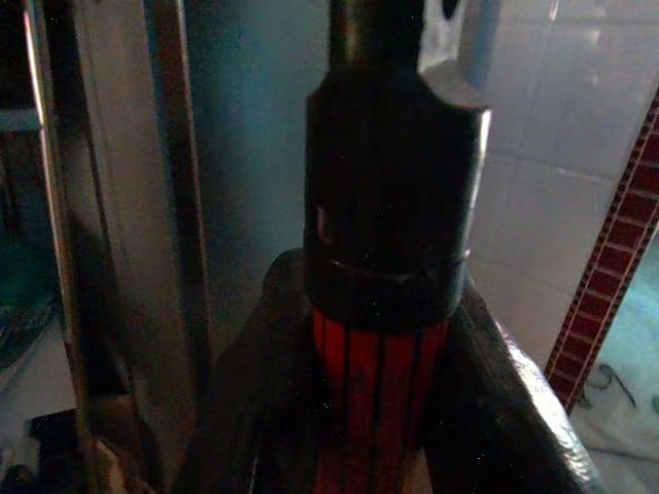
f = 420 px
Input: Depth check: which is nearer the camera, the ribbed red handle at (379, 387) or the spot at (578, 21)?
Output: The ribbed red handle at (379, 387) is nearer the lens.
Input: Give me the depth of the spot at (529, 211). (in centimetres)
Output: About 77.6 centimetres from the camera.
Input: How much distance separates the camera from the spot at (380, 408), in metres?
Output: 0.063 metres.
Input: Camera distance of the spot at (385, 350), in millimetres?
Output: The depth is 59 millimetres.
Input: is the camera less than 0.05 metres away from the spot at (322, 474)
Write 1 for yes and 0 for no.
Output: 0
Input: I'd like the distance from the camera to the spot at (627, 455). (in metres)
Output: 0.969 metres or so.
